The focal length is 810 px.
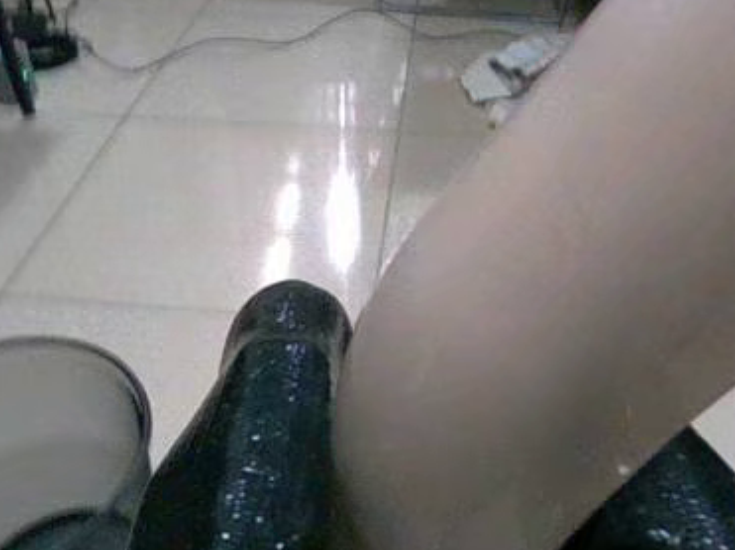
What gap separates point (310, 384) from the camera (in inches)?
2.64

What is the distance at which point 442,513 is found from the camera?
2.39 inches

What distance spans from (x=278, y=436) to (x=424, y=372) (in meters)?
0.01

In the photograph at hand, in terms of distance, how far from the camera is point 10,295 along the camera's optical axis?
1061mm

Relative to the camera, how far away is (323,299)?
0.364 ft

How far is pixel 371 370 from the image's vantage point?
0.197 ft

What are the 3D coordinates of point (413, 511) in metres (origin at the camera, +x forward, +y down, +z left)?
(0.061, 0.018, -0.003)

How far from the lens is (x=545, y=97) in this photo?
65mm

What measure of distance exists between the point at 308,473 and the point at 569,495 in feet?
0.06

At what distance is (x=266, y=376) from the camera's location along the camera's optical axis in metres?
0.07

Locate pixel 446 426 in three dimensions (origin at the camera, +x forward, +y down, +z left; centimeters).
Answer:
(5.7, 1.1, -0.6)

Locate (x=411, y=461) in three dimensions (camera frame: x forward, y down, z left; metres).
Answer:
(0.059, 0.014, -0.003)

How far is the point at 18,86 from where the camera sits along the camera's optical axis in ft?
4.56

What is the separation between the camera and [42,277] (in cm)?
109.0
